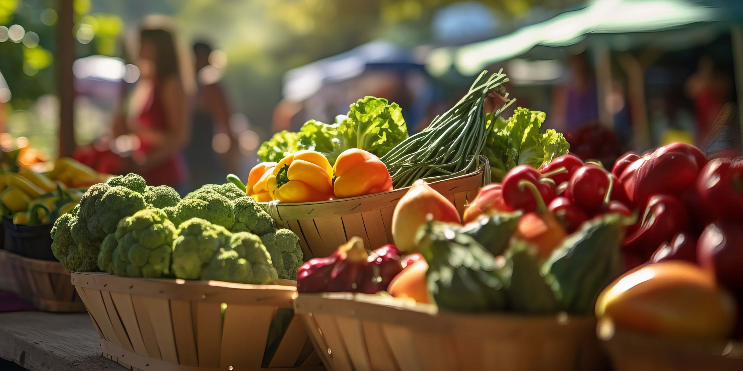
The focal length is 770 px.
Query: Let me know the depth of the wooden bushel basket near x=363, y=214. Reply in plain English.
Result: 980 millimetres.
Query: Can you tell if the bunch of broccoli near x=175, y=234 is closer to the camera than the green onion bunch near x=447, y=139?
Result: yes
Query: does the green leafy vegetable in basket near x=344, y=132 exceed 2000 millimetres in distance from the camera
Result: no
Query: In this picture, how far from the camera is point x=666, y=313? Reply in plain English.
Result: Close to 615 millimetres.
Query: How far is the orange tomato near x=669, y=302 to the green onion bunch near x=447, y=139? Reply in plain English.
Result: ~537 millimetres
